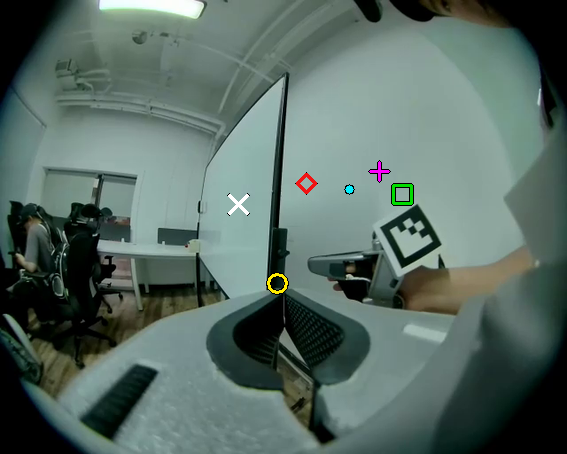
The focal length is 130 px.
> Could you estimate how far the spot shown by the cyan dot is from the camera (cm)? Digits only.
69.5
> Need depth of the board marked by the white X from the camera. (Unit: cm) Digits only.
45.0
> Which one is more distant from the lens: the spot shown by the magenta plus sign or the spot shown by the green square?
spot shown by the magenta plus sign
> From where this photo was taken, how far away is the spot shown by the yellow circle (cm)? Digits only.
28.3
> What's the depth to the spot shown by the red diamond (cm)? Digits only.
94.3
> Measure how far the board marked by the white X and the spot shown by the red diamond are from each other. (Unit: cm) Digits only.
63.2
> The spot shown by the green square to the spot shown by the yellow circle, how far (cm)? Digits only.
65.5
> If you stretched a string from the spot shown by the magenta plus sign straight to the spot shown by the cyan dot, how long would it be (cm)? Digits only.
18.9
